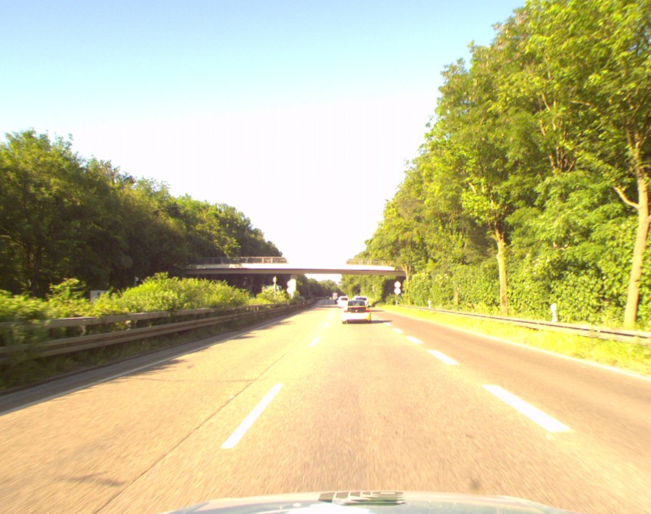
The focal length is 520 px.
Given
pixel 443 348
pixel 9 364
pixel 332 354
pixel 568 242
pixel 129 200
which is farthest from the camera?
pixel 129 200

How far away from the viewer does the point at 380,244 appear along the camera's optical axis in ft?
213

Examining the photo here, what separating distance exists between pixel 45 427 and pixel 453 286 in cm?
3650

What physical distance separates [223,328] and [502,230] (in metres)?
16.1

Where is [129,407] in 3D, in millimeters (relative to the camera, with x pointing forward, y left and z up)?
(7596, 2836, -2192)

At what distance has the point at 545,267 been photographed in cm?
2112

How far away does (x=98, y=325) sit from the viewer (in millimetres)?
13618

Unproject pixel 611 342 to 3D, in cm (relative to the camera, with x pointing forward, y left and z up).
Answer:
(1166, -670, -199)

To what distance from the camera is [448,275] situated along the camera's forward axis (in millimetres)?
46327

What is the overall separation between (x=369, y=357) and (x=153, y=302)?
8586 millimetres

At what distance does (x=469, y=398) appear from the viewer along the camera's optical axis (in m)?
7.70

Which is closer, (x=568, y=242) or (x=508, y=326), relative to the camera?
(x=508, y=326)

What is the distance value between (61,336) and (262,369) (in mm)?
4814

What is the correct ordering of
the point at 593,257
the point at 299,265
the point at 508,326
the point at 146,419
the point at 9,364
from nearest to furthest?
the point at 146,419 → the point at 9,364 → the point at 593,257 → the point at 508,326 → the point at 299,265

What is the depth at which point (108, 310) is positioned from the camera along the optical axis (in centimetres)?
1431

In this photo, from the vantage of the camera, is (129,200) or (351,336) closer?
(351,336)

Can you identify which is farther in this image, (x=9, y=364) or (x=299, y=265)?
(x=299, y=265)

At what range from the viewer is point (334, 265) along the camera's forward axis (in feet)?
246

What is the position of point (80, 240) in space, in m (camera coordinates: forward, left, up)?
(46.34, 21.01, 1.23)

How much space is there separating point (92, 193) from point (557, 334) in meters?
41.2

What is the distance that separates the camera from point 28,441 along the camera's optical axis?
586cm

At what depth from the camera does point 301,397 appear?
8131 millimetres

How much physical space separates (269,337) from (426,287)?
1413 inches
